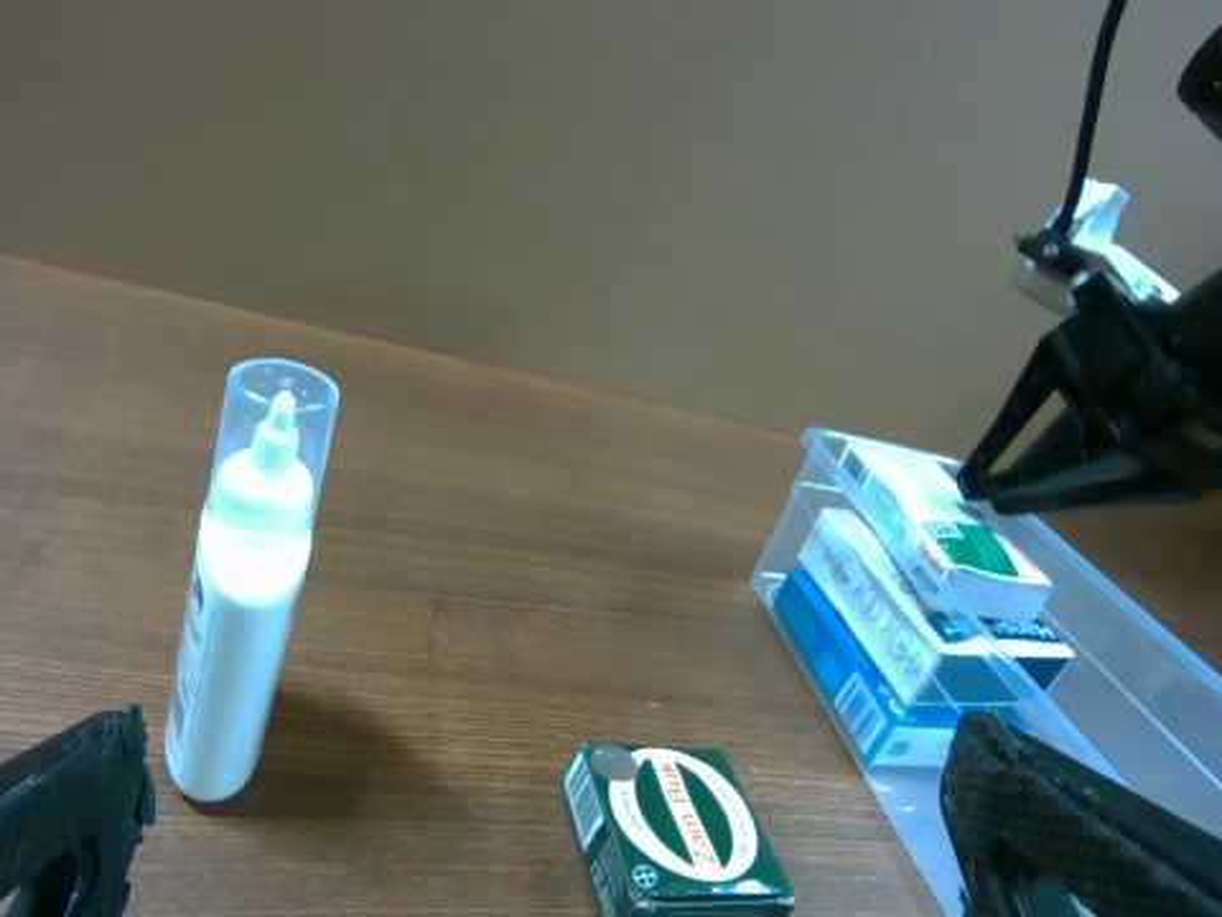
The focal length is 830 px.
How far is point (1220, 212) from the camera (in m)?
0.66
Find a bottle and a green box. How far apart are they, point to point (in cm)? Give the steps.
Bottle: at (253, 551), depth: about 21.9 cm
Green box: at (665, 826), depth: about 28.1 cm
Gap across the image: about 15.5 cm
Depth gap = 28.1 - 21.9 = 6.2 cm
Total distance = sqrt(gap across the image^2 + depth gap^2) = sqrt(15.5^2 + 6.2^2) = 16.7 cm
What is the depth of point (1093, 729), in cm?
39.2
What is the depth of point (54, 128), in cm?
49.8
